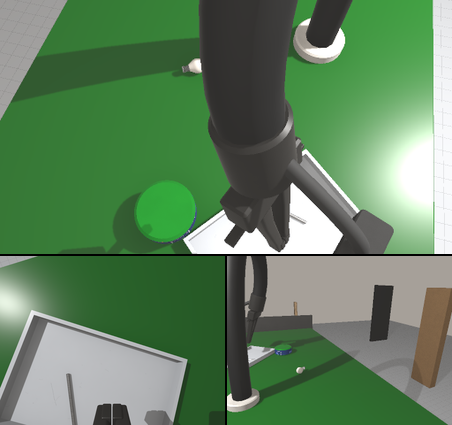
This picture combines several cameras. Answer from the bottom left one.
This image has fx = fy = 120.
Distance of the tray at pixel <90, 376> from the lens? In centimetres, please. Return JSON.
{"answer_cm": 17.9}
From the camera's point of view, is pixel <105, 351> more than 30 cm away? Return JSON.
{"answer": false}
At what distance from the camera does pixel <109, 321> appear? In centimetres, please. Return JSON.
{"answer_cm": 19.3}
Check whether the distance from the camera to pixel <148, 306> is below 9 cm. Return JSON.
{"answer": false}
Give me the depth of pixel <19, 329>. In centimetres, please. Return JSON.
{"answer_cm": 18.0}
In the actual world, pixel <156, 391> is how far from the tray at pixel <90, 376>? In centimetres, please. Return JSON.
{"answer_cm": 10.1}
